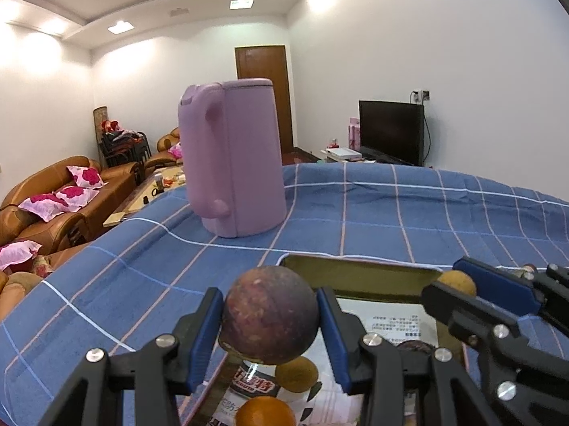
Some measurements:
Considering only the dark television and the big purple-brown fruit at column 270, row 314, is the dark television in the foreground or the background?
(A) the foreground (B) the background
=> (B) the background
If the big purple-brown fruit at column 270, row 314 and the dark television were slid sideways until both sat on one line of sight from the camera, which would block the view of the other, the big purple-brown fruit at column 270, row 314 or the dark television?
(A) the big purple-brown fruit (B) the dark television
=> (A) the big purple-brown fruit
Which image half, right or left, should the arm drop a lid in so it is on the other side from the dark television?
(A) left (B) right
=> (A) left
Which would be easier to squeeze onto a nearly full shelf, the big purple-brown fruit at column 270, row 314 or the dark television?
(A) the big purple-brown fruit (B) the dark television
=> (A) the big purple-brown fruit
If an opening were sized for the big purple-brown fruit at column 270, row 314 but the dark television needed to pass through, would it be too wide or too narrow?
(A) too wide (B) too narrow
=> (B) too narrow
